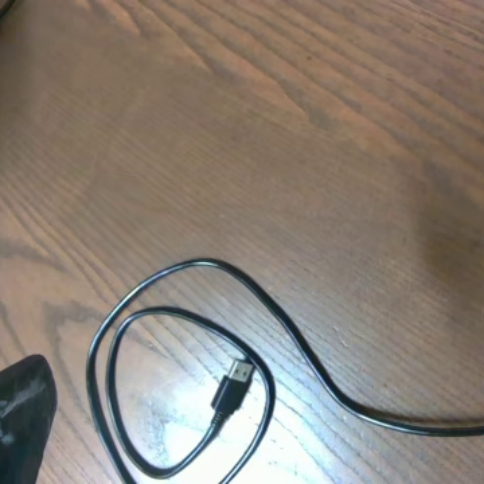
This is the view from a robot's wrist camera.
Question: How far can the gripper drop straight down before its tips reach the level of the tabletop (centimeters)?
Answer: 16.9 centimeters.

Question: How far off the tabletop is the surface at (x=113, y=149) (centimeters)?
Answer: 0.0 centimeters.

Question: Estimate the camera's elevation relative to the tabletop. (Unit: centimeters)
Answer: 26.4 centimeters.

